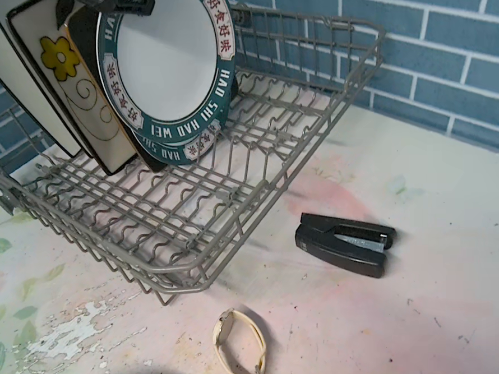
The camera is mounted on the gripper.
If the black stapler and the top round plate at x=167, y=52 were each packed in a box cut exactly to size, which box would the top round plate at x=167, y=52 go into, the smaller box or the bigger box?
The bigger box
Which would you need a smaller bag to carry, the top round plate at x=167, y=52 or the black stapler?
The black stapler
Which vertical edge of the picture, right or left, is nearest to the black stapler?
Right
